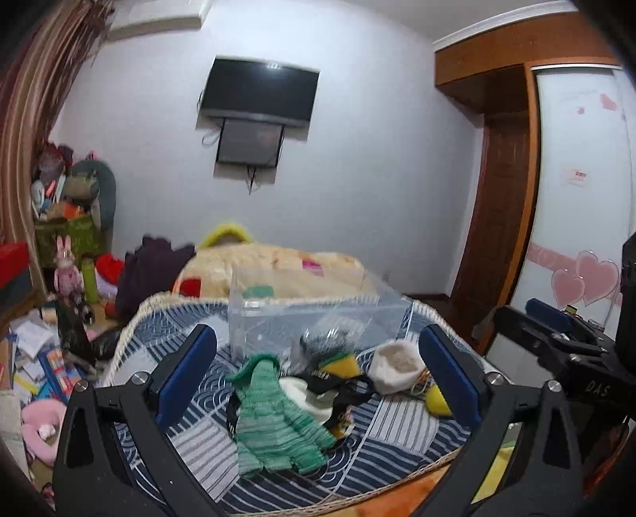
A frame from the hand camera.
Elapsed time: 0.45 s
How far does the spot at pixel (397, 254) lie from the point of view of this shot? Looks like 2.0 m.
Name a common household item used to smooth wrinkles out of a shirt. A clothes iron.
For the log: distance between the spot at (398, 366) and the spot at pixel (459, 116)? It comes to 2.5 m.
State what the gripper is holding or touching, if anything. The gripper's jaws are open and don't appear to be holding anything.
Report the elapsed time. 0.45 s
How far is the blue-and-white patterned mat at (402, 422) from where the picture was taken? It's 0.2 m away.
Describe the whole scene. A cluttered room is seen from behind an open black gripper with blue pads. A clear plastic bin and several small fabric items lie on a patterned blue-and-white surface, with toys and other belongings piled on the left. Behind them are a pale wall with a mounted screen, a brown wooden door and a white panel decorated with pink hearts.
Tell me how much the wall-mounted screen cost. Can't tell from the photo.
I need to know: is the spot at (398, 366) over 0.1 m from the camera? yep
